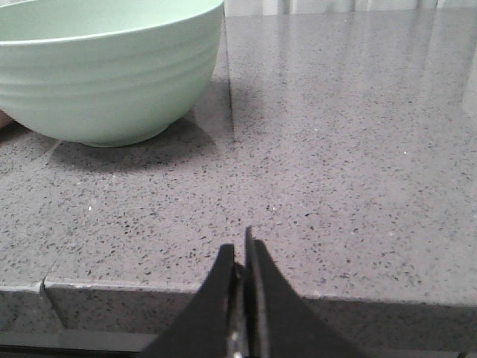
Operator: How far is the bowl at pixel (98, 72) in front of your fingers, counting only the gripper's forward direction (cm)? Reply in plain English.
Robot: The fingertips would come level with the bowl at pixel (98, 72) after a forward move of 12.1 centimetres.
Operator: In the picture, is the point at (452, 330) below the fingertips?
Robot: Yes.
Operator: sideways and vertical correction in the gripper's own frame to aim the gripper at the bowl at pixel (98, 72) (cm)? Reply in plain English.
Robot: The alignment correction needed for the bowl at pixel (98, 72) in the end effector's frame is 8.3 centimetres to the left and 4.9 centimetres up.
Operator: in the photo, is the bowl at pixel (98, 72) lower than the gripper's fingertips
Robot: No.
